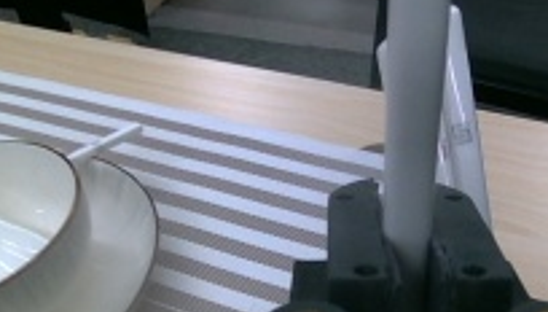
| more distant: the spot at pixel (339, 141) or the spot at pixel (73, 98) | the spot at pixel (73, 98) |
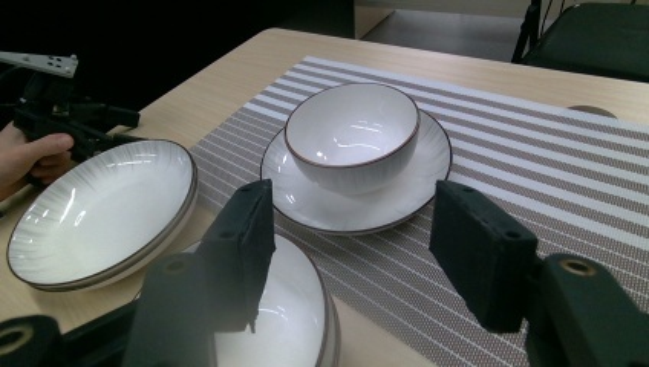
| more distant: the spot at pixel (120, 165) or the spot at pixel (625, 227) | the spot at pixel (120, 165) |
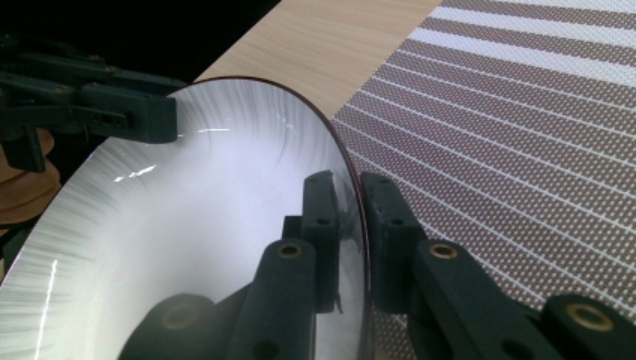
| more distant: the spot at pixel (561, 114) or the spot at pixel (401, 225) | the spot at pixel (561, 114) |
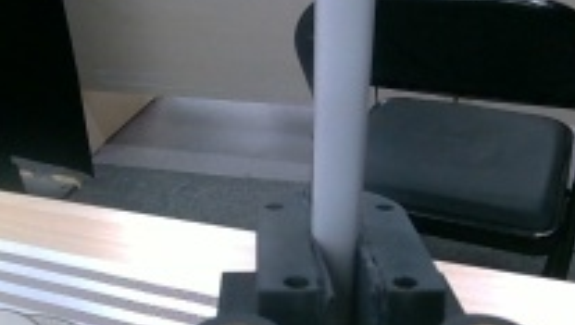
| more distant: the spot at pixel (176, 31) or the spot at pixel (73, 254) | the spot at pixel (176, 31) |
